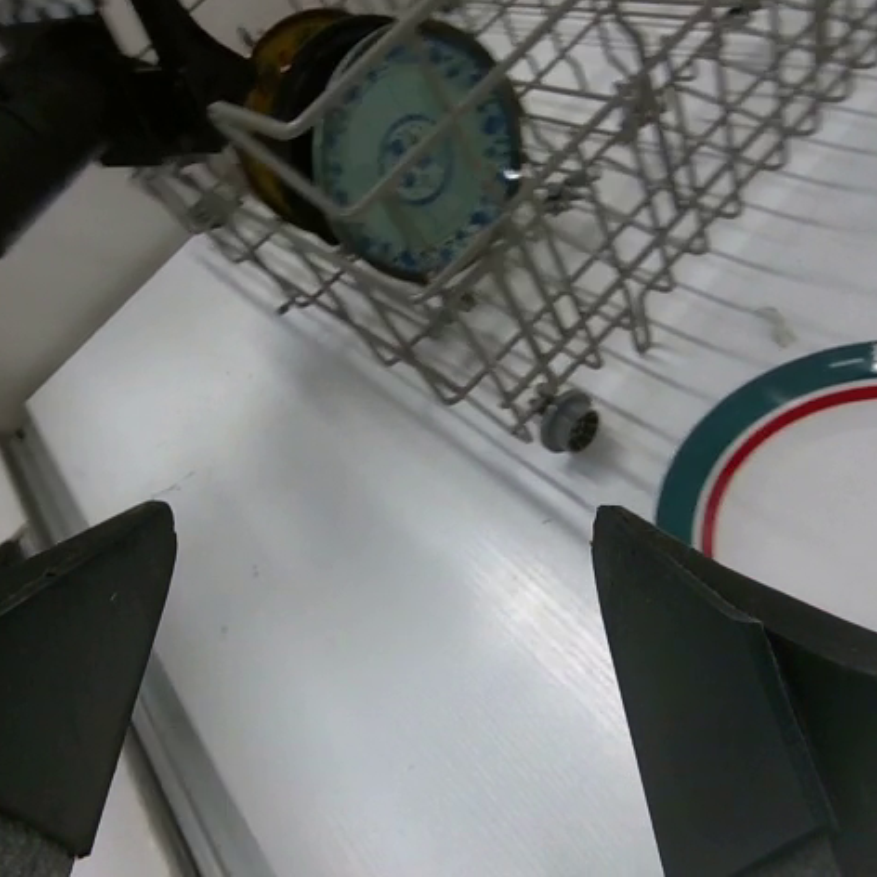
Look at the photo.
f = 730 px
Question: Please check if the fingers are aligned to the yellow plate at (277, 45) within 5 centimetres.
1. No
2. Yes
Answer: 1. No

Question: Measured only along the gripper's pointing direction, how far away from the fingertips is the yellow plate?
1. 40.1 centimetres
2. 18.4 centimetres
3. 3.9 centimetres
4. 8.4 centimetres
Answer: 1. 40.1 centimetres

